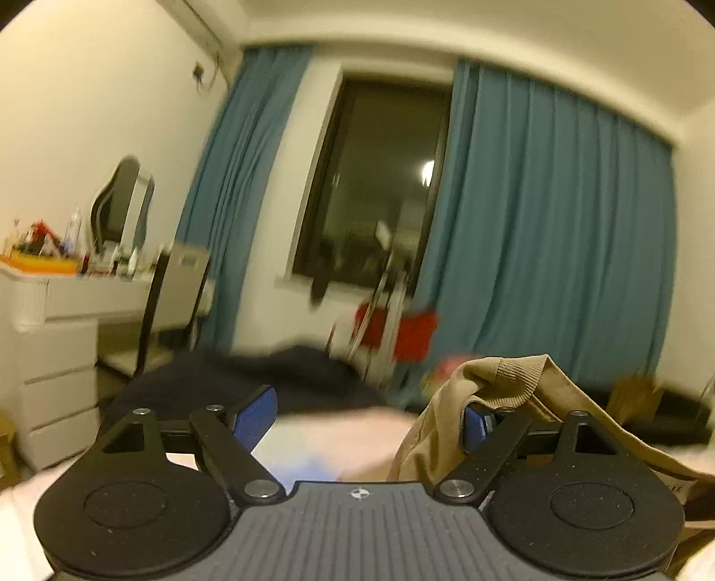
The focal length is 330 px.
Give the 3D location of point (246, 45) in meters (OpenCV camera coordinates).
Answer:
(-0.777, -1.843, 1.650)

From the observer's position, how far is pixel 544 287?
1579 mm

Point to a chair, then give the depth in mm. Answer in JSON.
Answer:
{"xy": [179, 286], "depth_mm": 1267}

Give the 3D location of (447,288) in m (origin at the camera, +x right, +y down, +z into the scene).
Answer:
(0.434, -0.120, 1.609)

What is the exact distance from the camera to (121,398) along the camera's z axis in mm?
476

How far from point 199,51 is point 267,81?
1.736ft

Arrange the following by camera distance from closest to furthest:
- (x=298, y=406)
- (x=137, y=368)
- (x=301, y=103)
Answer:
(x=298, y=406)
(x=137, y=368)
(x=301, y=103)

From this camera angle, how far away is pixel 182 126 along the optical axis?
1518mm

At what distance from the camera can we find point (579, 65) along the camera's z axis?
1292mm

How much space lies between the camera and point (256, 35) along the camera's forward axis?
1543mm

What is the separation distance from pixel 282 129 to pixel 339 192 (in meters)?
0.56

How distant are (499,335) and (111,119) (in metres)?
2.17

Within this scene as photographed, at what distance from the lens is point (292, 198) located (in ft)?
6.19

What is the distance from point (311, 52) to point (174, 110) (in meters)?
0.99

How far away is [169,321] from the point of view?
126.1cm

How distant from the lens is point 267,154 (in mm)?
1813

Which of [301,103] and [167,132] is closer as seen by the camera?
[167,132]

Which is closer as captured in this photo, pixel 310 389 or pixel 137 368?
pixel 310 389

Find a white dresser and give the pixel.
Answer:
(58, 313)

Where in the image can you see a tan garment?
[514,380]

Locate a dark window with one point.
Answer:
[380,179]
